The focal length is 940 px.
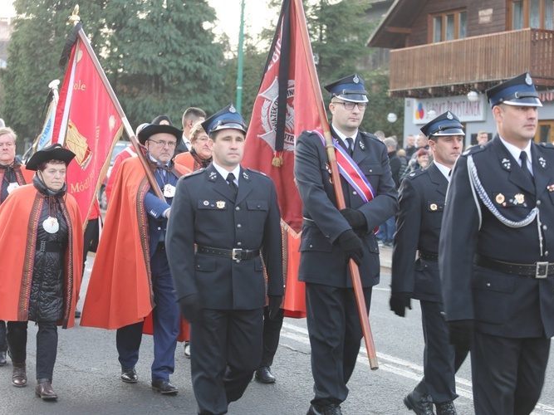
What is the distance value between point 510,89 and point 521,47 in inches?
897

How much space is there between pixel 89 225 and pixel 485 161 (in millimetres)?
6171

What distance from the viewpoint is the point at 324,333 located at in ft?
18.9

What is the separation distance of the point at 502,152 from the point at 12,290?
3.84 m

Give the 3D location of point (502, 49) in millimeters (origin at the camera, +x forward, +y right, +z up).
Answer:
(26963, 6464, 4527)

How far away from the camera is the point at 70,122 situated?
8.41 metres

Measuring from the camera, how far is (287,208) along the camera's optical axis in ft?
24.0

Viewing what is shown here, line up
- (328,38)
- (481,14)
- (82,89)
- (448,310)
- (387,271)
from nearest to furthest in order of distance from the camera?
(448,310) < (82,89) < (387,271) < (481,14) < (328,38)

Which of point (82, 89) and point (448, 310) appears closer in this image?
point (448, 310)

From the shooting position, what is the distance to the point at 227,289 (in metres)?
5.54

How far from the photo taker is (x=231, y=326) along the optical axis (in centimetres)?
567

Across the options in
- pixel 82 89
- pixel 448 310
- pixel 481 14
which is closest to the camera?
pixel 448 310

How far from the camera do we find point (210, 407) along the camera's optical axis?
5.48m

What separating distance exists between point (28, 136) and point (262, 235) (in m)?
39.4

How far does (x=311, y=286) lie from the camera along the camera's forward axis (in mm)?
5897

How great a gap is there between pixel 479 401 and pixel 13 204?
3.86 metres

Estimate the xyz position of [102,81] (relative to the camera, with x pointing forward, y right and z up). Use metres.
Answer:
(8.18, -1.51, 1.09)

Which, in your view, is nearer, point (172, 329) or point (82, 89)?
point (172, 329)

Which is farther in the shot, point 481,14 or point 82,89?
point 481,14

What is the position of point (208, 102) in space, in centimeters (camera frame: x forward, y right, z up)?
(3987, -291, 443)

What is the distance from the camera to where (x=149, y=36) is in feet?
127

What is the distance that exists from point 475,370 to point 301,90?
281 cm

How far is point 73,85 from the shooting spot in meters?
8.44
